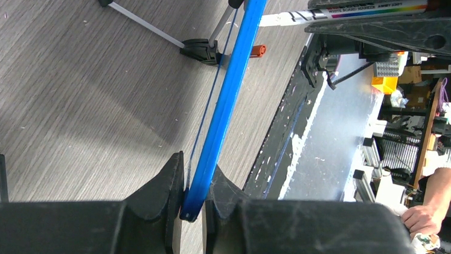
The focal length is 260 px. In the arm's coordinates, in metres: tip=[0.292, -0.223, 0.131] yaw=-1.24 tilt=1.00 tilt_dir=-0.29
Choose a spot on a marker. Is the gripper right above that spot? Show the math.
Marker: pixel (414, 5)
Spot straight below the gripper: (104, 136)
Gap right in the picture ~ 0.118 m
Gap up in the picture ~ 0.093 m
Picture right, in the arm's axes = (cos(yaw), sin(yaw)) = (cos(-1.24), sin(-1.24)) = (0.325, -0.946)
Picture up, in the arm's axes = (-sin(yaw), cos(yaw)) = (0.946, 0.325)
Move = gap right * picture right + gap up * picture up = 0.118 * (0.325, -0.946) + 0.093 * (0.946, 0.325) = (0.126, -0.081) m
New position = tip + move = (0.292, -0.223) + (0.126, -0.081) = (0.418, -0.304) m
Length of the move = sqrt(0.126**2 + (-0.081)**2) = 0.150 m
Lined up (within 0.02 m)? 0.150 >= 0.02, so no
